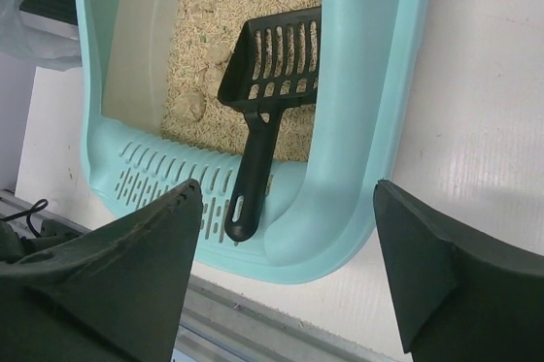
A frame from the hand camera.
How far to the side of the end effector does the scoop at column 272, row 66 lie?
Left: 18 millimetres

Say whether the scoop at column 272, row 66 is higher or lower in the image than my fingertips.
Higher

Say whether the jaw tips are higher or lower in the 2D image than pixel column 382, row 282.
Higher

